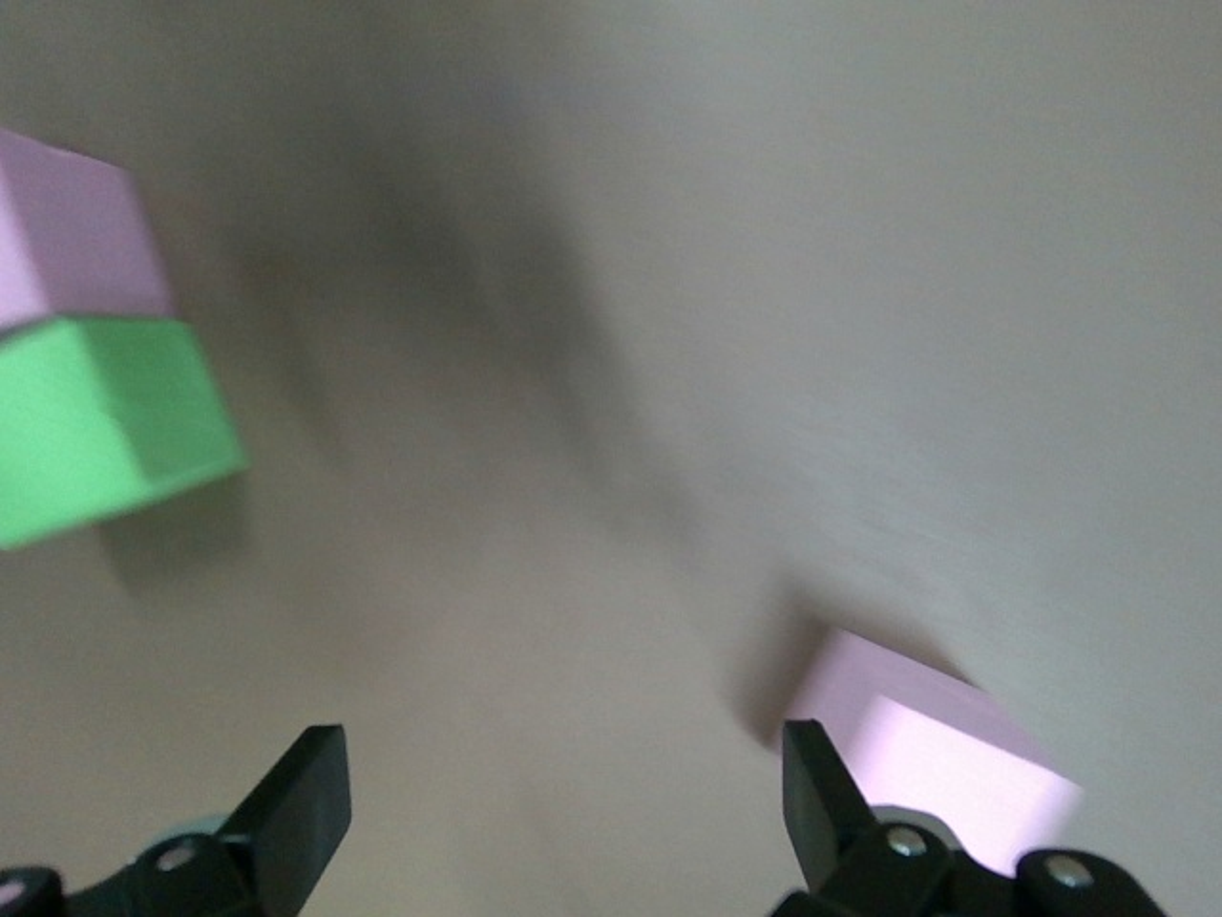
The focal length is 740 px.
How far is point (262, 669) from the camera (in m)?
0.311
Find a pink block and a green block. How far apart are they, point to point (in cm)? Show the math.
Pink block: pixel (927, 744), depth ≈ 22.6 cm
Green block: pixel (117, 425), depth ≈ 24.8 cm
Offset in the image plane ≈ 28.3 cm
Depth offset = 24.8 - 22.6 = 2.2 cm
Total distance = sqrt(offset in the image plane^2 + depth offset^2) = sqrt(28.3^2 + 2.2^2) = 28.4 cm
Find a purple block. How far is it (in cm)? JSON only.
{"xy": [79, 253], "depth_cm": 25.3}
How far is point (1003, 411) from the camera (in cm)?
27.1
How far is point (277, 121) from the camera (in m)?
0.278
